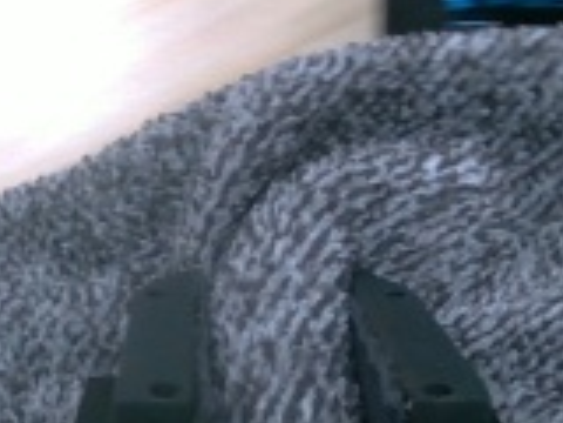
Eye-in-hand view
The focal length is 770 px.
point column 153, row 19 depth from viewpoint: 19.6 centimeters
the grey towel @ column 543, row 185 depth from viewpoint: 10.0 centimeters
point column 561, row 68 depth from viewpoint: 10.1 centimeters
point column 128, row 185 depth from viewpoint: 10.7 centimeters
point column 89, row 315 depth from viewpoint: 10.0 centimeters
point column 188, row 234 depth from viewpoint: 9.9 centimeters
